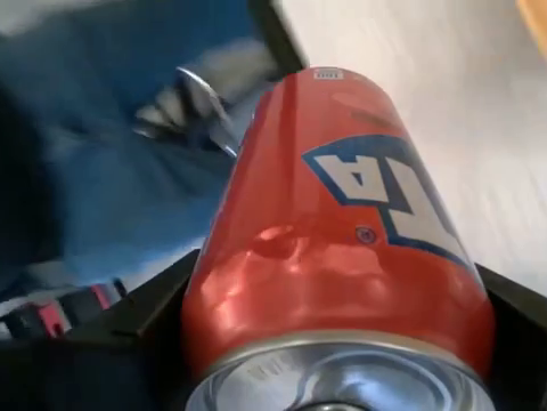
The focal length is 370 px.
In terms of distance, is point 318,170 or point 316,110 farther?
point 316,110

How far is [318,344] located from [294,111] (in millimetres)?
64

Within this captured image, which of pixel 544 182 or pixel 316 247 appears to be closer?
pixel 316 247

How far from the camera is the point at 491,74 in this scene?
0.741ft

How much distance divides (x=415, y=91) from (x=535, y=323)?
0.22 metres

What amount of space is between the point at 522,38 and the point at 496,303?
8.36 inches

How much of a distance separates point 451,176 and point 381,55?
3.95 inches

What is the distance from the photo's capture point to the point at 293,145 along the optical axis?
3.40 inches

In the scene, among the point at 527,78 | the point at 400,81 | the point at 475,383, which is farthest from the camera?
the point at 400,81

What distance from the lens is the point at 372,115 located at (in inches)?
3.81

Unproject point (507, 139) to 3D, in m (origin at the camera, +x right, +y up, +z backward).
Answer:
(0.156, 0.044, -0.235)

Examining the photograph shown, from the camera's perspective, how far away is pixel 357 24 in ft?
0.84

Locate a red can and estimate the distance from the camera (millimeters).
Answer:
[334,247], 62 millimeters

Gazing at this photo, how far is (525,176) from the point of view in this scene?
0.777 ft

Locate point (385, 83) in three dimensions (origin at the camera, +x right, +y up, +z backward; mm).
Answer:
(82, 88, -263)

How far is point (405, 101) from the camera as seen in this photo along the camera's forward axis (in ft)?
0.85

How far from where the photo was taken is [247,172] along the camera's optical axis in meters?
0.09

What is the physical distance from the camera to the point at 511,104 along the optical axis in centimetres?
22.7
